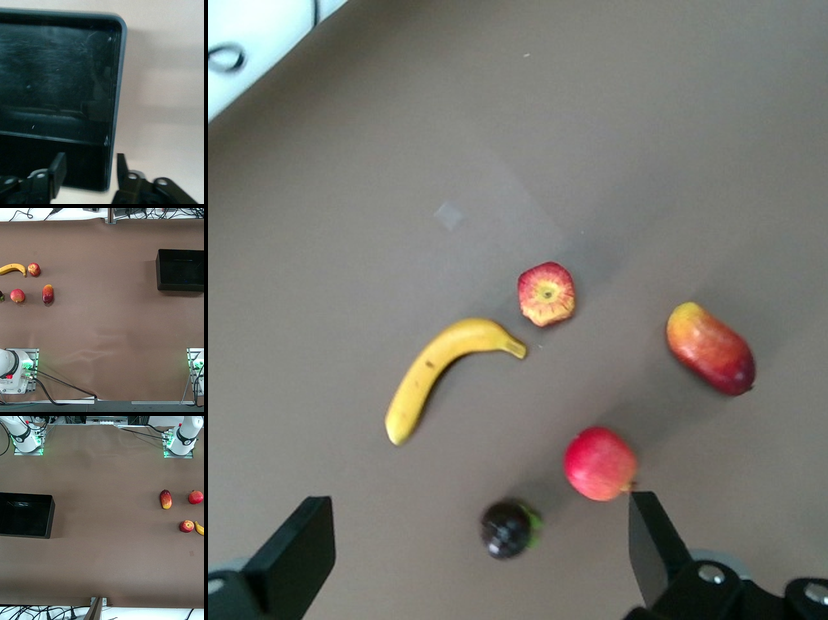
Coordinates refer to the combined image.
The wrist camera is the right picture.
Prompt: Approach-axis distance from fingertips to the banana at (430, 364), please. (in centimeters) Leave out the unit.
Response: 39.6

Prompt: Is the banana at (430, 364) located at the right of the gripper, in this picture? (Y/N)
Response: N

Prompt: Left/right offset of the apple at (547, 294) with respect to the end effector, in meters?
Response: right: 0.044

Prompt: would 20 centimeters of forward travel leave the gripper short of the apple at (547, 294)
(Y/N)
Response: Y

